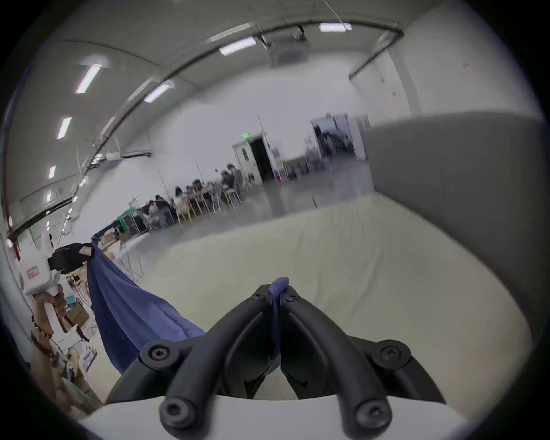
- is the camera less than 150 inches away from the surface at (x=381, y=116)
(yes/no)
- no
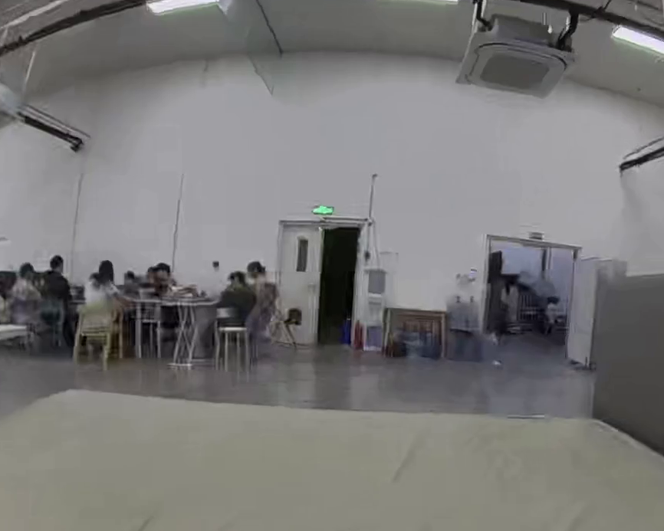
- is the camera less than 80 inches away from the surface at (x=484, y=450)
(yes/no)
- yes
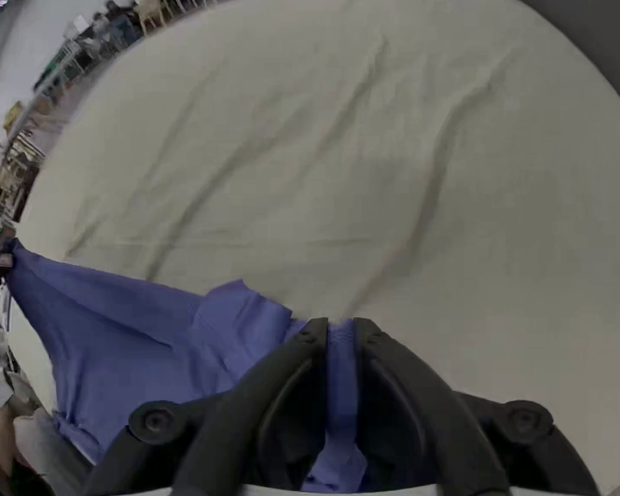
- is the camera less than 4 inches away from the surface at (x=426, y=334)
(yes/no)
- no
